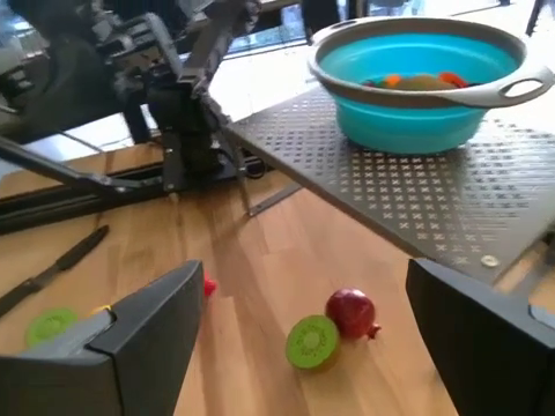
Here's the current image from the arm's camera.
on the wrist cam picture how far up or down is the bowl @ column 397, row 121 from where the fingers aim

1.4 cm up in the wrist view.

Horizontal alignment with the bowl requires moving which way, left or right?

That's right.

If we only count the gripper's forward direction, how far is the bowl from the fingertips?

Looks like 21.5 cm.

